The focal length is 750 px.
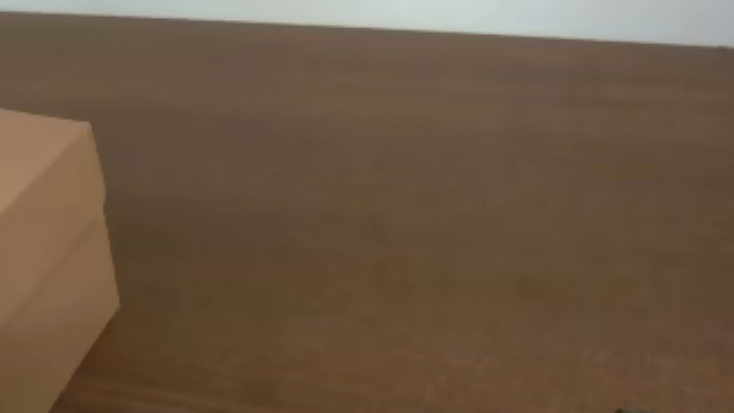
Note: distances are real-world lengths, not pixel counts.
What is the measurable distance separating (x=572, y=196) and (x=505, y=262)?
76mm

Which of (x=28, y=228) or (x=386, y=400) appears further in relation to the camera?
(x=386, y=400)

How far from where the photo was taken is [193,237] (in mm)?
382

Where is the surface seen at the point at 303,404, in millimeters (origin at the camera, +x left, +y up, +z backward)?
(26, -80, -304)

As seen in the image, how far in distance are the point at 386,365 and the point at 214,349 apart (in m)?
0.074

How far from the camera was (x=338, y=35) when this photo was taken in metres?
0.598

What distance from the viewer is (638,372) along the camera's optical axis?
334mm

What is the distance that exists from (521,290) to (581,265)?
0.038 m

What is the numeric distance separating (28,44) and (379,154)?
0.308 m

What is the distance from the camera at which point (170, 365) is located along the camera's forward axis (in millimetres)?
312

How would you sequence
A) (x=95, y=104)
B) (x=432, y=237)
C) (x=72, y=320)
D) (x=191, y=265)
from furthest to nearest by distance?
1. (x=95, y=104)
2. (x=432, y=237)
3. (x=191, y=265)
4. (x=72, y=320)

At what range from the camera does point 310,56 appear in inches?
22.35

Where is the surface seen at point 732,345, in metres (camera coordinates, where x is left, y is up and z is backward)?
(-0.157, -0.060, -0.354)

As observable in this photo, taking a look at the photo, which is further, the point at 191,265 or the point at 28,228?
the point at 191,265

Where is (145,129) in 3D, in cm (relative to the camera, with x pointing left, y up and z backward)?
(14.3, 5.0, -46.4)

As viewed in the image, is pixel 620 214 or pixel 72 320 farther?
pixel 620 214

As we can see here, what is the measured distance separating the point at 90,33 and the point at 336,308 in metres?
0.364

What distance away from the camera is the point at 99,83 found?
51.0 centimetres

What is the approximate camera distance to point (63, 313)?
0.281m

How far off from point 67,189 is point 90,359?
85 mm

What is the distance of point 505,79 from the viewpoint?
55.2 centimetres

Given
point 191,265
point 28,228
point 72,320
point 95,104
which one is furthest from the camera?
point 95,104

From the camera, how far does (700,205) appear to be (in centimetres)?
44.0
